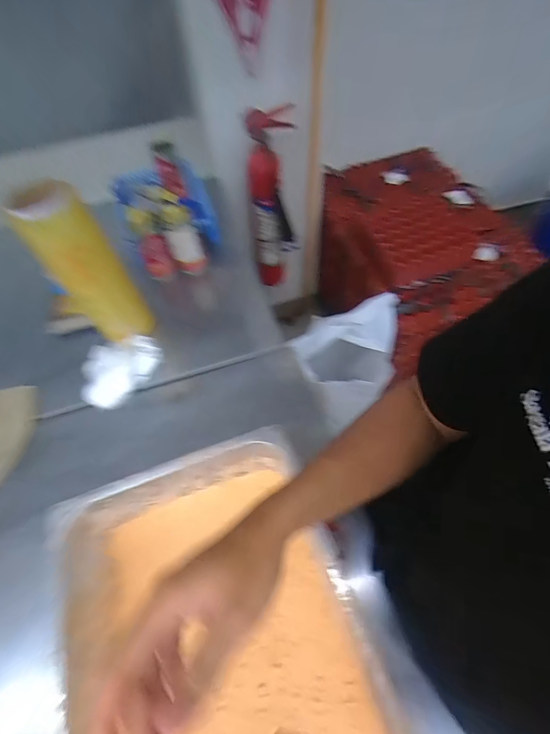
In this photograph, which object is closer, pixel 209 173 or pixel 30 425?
pixel 30 425

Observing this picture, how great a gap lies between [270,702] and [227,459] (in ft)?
0.998

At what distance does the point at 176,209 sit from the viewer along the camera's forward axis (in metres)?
0.739

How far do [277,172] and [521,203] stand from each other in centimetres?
138.0

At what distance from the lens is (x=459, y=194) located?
1305 mm

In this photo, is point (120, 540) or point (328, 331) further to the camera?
point (328, 331)

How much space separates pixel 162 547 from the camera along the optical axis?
517 mm

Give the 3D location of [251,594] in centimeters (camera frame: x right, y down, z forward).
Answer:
(-1.4, 14.2, 20.6)

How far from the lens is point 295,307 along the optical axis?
1619 millimetres

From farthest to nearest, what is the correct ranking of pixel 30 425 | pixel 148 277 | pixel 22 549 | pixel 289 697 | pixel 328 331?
pixel 328 331, pixel 148 277, pixel 30 425, pixel 22 549, pixel 289 697

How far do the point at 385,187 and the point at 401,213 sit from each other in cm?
29.1

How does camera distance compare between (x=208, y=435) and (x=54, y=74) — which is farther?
(x=54, y=74)

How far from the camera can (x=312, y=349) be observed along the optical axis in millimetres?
996

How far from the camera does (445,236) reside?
1054 millimetres

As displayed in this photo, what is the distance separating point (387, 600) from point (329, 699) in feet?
0.444

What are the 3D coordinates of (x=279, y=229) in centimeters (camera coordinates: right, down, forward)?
(1.9, -52.3, 125.4)

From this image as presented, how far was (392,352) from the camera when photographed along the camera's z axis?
104.4 centimetres

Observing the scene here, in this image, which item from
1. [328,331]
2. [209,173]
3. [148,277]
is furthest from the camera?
[209,173]

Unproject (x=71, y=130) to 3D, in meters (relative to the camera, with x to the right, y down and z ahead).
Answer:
(-0.723, -0.837, 1.167)

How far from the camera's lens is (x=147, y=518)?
1.708 feet

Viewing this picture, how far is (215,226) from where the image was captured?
0.850 metres

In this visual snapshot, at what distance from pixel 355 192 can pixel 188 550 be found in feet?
4.393

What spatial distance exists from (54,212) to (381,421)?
0.554m
